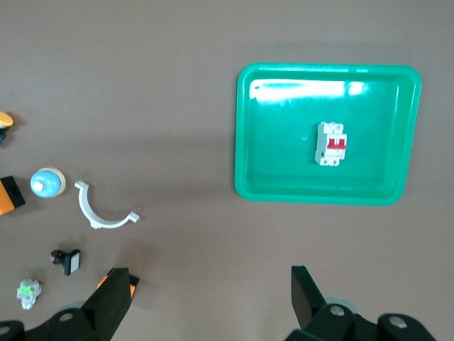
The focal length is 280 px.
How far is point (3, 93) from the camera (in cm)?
56.9
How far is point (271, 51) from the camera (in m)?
0.518
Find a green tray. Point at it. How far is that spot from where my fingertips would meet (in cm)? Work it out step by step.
Where the fingertips would meet: at (210, 271), depth ≈ 16.4 cm
Green tray: at (284, 99), depth ≈ 53.5 cm
Forward = object depth - fingertip depth = 53.5 - 16.4 = 37.1 cm
Right of the fingertips ≈ 12.0 cm
Down from the fingertips ≈ -20.1 cm
Straight-line distance = √(forward² + right² + down²) = √(37.1² + 12.0² + (-20.1)²) = 43.9 cm
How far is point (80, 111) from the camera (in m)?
0.568
